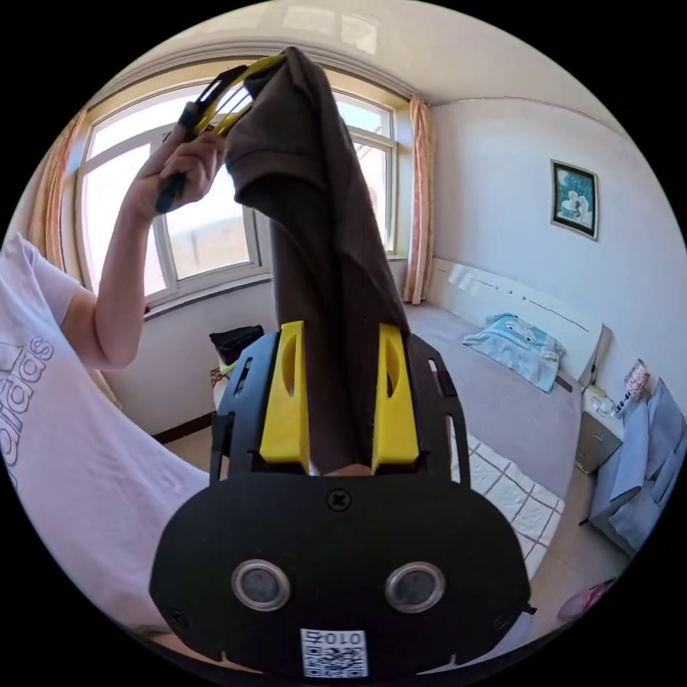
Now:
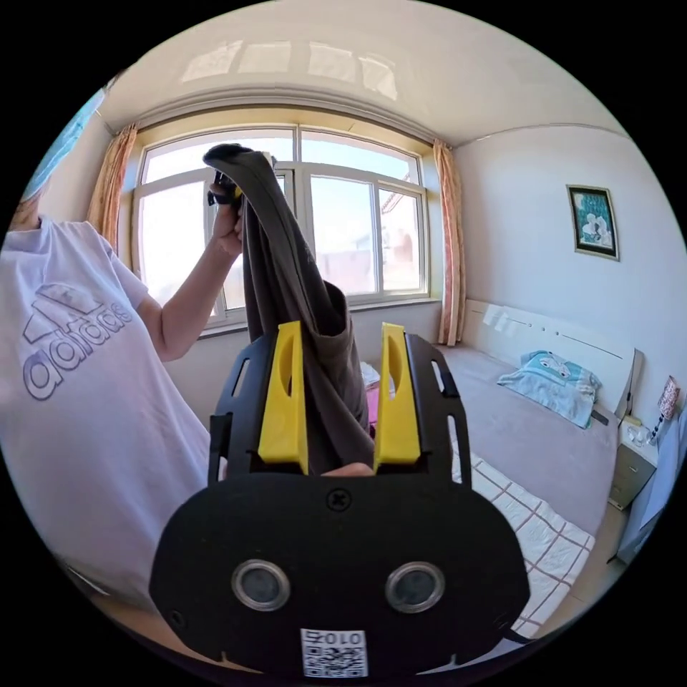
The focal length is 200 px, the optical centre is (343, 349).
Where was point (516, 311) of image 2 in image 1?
[483, 273]
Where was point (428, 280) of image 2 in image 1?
[394, 236]
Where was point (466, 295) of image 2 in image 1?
[433, 254]
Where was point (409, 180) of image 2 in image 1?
[380, 133]
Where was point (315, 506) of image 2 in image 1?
on the gripper
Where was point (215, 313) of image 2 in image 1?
[166, 285]
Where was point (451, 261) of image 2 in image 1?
[420, 219]
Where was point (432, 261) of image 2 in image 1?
[399, 217]
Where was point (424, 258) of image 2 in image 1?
[390, 214]
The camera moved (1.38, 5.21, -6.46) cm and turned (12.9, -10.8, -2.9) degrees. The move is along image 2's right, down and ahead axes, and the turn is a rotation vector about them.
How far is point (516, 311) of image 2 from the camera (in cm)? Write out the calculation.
Match in image 1: (483, 273)
Lens distortion: too large to triangulate
Estimated depth ≈ 163.3 cm
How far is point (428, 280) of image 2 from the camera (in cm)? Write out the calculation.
Match in image 1: (394, 236)
Lens distortion: too large to triangulate
Estimated depth ≈ 236.1 cm
